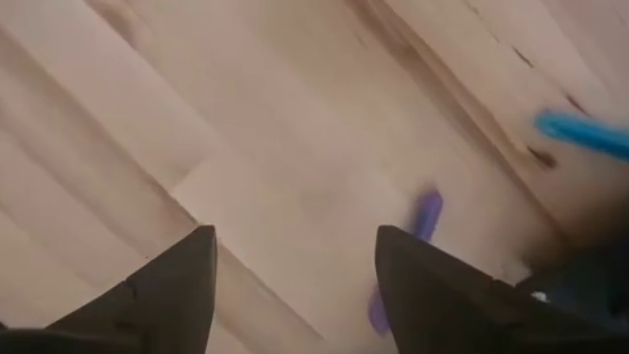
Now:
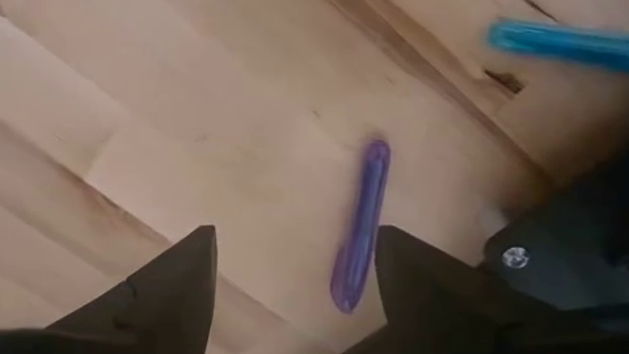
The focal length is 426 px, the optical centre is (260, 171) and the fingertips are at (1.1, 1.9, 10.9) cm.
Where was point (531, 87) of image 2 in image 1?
[563, 165]
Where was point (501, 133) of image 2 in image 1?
[534, 198]
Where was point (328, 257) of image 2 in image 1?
[370, 286]
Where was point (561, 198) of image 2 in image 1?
[582, 259]
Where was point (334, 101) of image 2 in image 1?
[400, 156]
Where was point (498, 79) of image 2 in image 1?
[537, 155]
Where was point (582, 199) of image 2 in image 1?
[598, 262]
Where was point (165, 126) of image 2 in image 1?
[253, 157]
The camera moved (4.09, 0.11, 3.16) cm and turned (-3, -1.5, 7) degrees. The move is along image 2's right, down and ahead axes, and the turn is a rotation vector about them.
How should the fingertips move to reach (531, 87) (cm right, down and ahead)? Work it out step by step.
In image 1: (563, 165)
Lens distortion: small
Corrected for the turn = (563, 165) rotated by (3, 1.5, -7) degrees = (577, 104)
Shift in x = 577 - 531 = 46 px
Pixels from centre = 577 - 260 = 317 px
Depth = (focal length * move right - pixels from centre * move ahead) / shift = (426 * 4.09 - 317 * 3.16) / 46 = (1742.34 - 1001.72) / 46 = 740.62 / 46 = 16.1 cm
Right of the camera ≈ 10.4 cm
Down from the camera ≈ -3.2 cm
From the fingertips = (right, down, depth) - fingertips = (10.4, -3.2, 16.1) - (1.1, 1.9, 10.9) = (9.3, -5.1, 5.2) cm
Would the fingertips close on that exact spot? no
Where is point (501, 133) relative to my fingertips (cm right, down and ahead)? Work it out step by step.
In image 1: (534, 198)
Lens distortion: small
Corrected for the turn = (534, 198) rotated by (3, 1.5, -7) degrees = (550, 141)
Shift in x = 550 - 501 = 49 px
Pixels from centre = 550 - 260 = 290 px
Depth = (focal length * move right - pixels from centre * move ahead) / shift = (426 * 4.09 - 290 * 3.16) / 49 = (1742.34 - 916.4) / 49 = 825.94 / 49 = 16.9 cm
Right of the camera = (x - centre x) * depth / focal length = (501 - 260) * 16.9 / 426 = 9.6 cm
Down from the camera = (y - centre y) * depth / focal length = (133 - 171) * 16.9 / 426 = -1.5 cm
From the fingertips = (right, down, depth) - fingertips = (9.6, -1.5, 16.9) - (1.1, 1.9, 10.9) = (8.5, -3.4, 6.0) cm
Would the fingertips close on that exact spot? no
